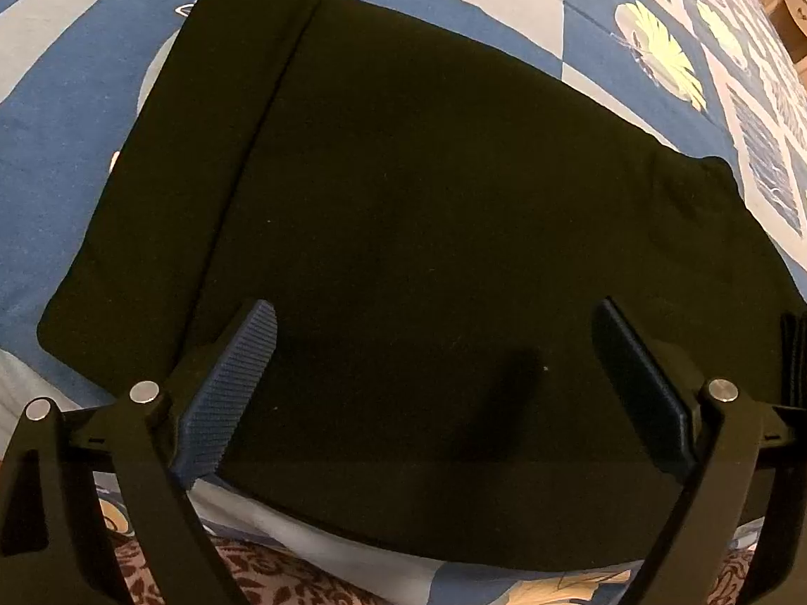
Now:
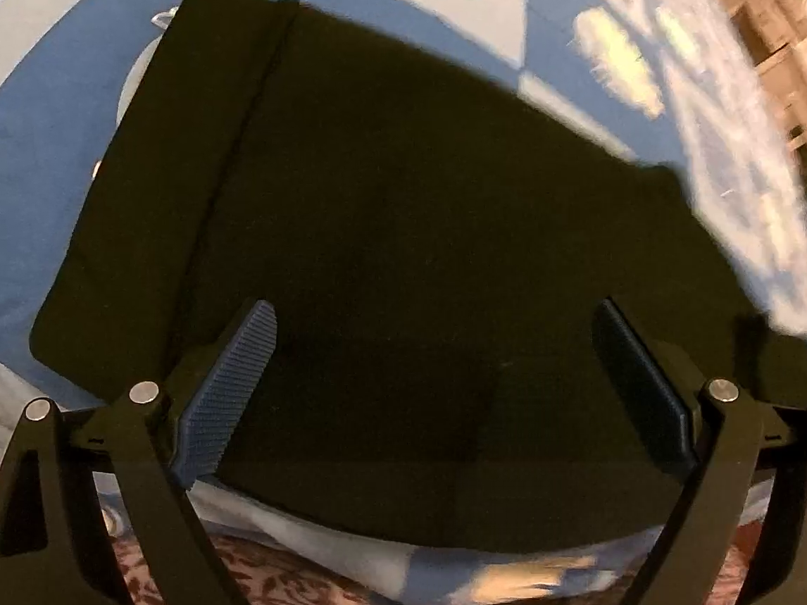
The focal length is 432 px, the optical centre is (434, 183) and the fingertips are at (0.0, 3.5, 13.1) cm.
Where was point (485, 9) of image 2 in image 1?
[521, 1]
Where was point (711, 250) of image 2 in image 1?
[755, 249]
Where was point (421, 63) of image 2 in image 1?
[456, 49]
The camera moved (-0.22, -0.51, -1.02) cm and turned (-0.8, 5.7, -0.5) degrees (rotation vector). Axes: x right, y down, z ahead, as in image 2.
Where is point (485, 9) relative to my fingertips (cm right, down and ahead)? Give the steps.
In image 1: (521, 1)
Lens distortion: too large to triangulate
Estimated depth ≈ 27.5 cm
Right of the camera ≈ 3.5 cm
Down from the camera ≈ -11.8 cm
Offset = (right, down, depth) − fingertips = (3.5, -11.8, 27.5) − (0.0, 3.5, 13.1) = (3.5, -15.3, 14.4) cm
Would closing now pinch that exact spot? no
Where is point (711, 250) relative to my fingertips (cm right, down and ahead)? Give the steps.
In image 1: (755, 249)
Lens distortion: too large to triangulate
Estimated depth ≈ 28.5 cm
Right of the camera ≈ 21.8 cm
Down from the camera ≈ 5.3 cm
Offset = (right, down, depth) − fingertips = (21.8, 5.3, 28.5) − (0.0, 3.5, 13.1) = (21.8, 1.8, 15.4) cm
Would closing now pinch that exact spot? no
